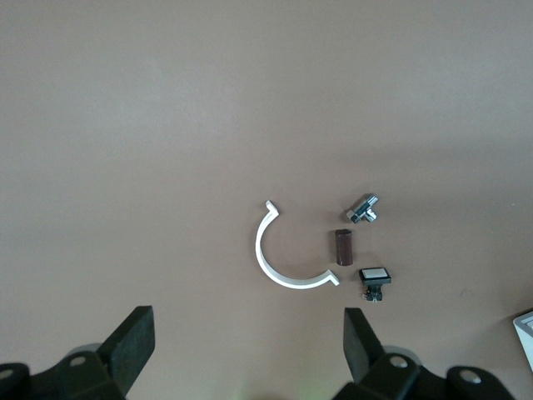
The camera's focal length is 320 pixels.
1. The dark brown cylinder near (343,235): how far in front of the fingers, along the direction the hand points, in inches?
15.7 in
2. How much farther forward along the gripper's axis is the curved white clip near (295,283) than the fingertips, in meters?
0.425 m
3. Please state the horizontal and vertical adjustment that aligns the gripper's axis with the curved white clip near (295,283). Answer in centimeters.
5.8 cm to the right, 12.4 cm down
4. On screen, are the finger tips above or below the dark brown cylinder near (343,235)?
below
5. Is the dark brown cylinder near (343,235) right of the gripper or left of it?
right
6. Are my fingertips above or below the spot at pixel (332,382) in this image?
above
